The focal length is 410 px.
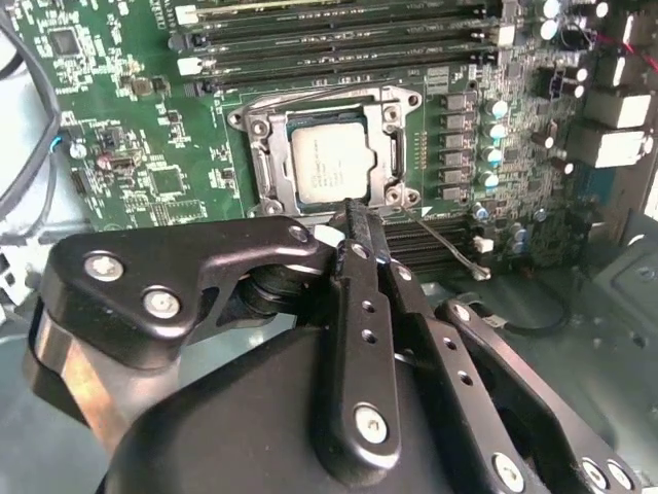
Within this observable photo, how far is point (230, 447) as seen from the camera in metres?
0.057

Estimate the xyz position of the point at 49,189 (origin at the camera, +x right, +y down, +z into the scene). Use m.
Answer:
(-0.168, -0.033, 0.244)

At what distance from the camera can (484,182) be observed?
0.236 m

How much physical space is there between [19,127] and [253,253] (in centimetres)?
21.1

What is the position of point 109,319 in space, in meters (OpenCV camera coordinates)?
(-0.035, 0.012, 0.064)

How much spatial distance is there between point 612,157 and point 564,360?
10.9cm

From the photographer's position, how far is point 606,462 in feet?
0.267

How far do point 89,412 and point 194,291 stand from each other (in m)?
0.025

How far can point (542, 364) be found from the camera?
0.212m

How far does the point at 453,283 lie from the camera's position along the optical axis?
27.6cm

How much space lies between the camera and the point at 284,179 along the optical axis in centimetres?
22.8

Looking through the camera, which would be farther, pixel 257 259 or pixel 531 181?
pixel 531 181

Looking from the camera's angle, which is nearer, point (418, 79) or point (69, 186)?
point (418, 79)

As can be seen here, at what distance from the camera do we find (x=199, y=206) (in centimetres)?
24.1

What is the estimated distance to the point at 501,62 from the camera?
195 millimetres

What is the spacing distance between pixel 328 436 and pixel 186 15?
18.4 cm

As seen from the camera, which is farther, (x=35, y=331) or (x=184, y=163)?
(x=184, y=163)

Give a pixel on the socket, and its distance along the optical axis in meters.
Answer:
(262, 169), 0.225 meters

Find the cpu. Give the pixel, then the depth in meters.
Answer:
(326,165), 0.225 meters
